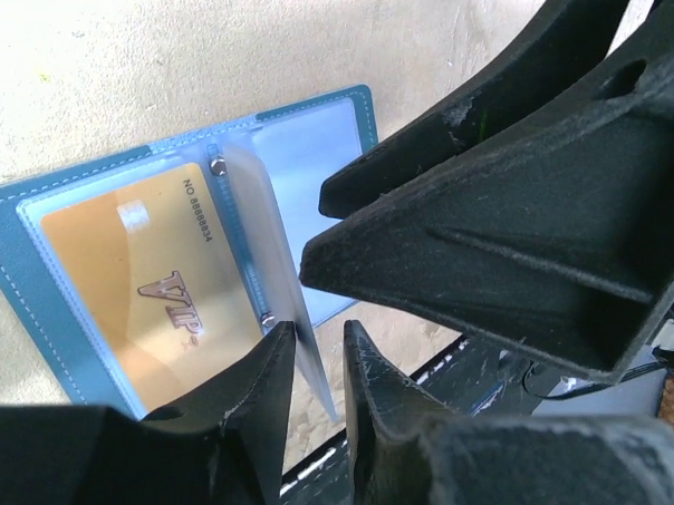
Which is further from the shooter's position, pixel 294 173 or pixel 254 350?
pixel 294 173

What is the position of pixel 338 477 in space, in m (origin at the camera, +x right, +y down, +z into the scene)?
(0.001, 0.134, 0.255)

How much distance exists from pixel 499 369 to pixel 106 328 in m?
0.285

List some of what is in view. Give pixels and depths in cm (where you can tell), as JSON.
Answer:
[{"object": "gold-yellow credit card", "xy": [147, 275], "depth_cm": 16.4}, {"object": "upright clear plastic leaf", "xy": [259, 221]}]

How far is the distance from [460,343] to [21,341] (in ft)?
0.827

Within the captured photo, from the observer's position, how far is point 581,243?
97mm

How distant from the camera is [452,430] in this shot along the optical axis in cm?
3.2

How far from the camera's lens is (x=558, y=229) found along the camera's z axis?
0.316 ft

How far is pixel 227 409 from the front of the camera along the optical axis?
0.242 ft

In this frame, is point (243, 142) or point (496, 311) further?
point (243, 142)

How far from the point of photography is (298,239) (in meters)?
0.194

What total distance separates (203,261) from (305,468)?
137mm

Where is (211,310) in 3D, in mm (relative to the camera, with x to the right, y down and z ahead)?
(-53, 25, 184)

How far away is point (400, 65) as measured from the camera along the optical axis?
0.708ft

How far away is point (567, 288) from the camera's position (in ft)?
0.344

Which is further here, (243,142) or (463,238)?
(243,142)

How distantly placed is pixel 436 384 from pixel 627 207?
0.225 metres

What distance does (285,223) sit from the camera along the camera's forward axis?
18.7cm
